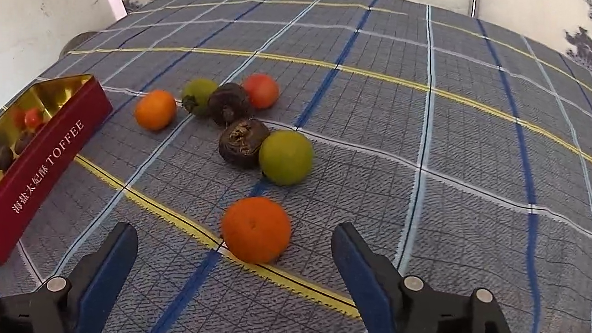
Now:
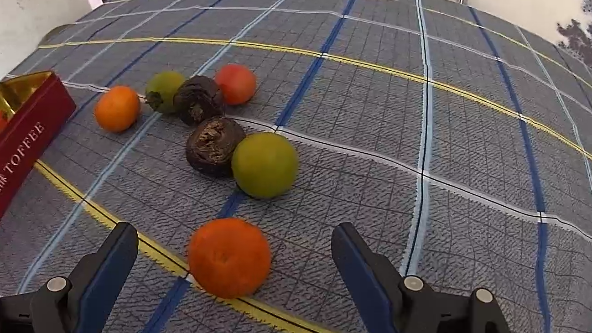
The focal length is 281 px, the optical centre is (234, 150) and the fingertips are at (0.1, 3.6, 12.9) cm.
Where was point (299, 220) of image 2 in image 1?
[314, 203]
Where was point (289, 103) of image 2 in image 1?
[307, 108]
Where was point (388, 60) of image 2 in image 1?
[396, 71]
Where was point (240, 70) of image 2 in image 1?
[264, 79]
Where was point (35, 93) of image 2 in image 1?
[76, 95]
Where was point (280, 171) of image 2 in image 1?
[299, 164]
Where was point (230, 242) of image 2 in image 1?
[256, 220]
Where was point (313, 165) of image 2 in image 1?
[327, 160]
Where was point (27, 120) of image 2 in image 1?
[67, 118]
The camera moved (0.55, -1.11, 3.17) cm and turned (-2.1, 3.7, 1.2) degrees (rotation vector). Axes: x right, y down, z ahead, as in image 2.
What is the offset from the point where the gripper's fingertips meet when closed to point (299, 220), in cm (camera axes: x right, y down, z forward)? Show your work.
Match in image 1: (314, 203)
Lens distortion: small
With the camera's turn undone = (314, 203) rotated by (2.1, -3.7, -1.2) degrees = (295, 190)
Disparity in y = 190 − 220 = -30 px
Pixels from centre = 190 − 150 = 40 px
Depth = (focal length × move down − pixels from centre × move ahead) ÷ disparity = (281 × (-1.11) − 40 × 3.17) ÷ (-30) = (-311.91 − 126.8) ÷ (-30) = -438.71 ÷ (-30) = 14.6 cm
Right of the camera ≈ 3.5 cm
Down from the camera ≈ 3.8 cm
Offset = (right, down, depth) − fingertips = (3.5, 3.8, 14.6) − (0.1, 3.6, 12.9) = (3.4, 0.2, 1.7) cm
Is that point where the fingertips would close? no
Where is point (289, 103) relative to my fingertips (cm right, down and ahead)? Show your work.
Match in image 1: (307, 108)
Lens distortion: small
With the camera's turn undone = (307, 108) rotated by (2.1, -3.7, -1.2) degrees = (287, 97)
Disparity in y = 97 − 103 = -6 px, too small to triangulate
Depth ≈ 20.9 cm
Right of the camera ≈ 4.2 cm
Down from the camera ≈ -3.6 cm
Offset = (right, down, depth) − fingertips = (4.2, -3.6, 20.9) − (0.1, 3.6, 12.9) = (4.1, -7.2, 8.0) cm
Is that point where the fingertips would close? no
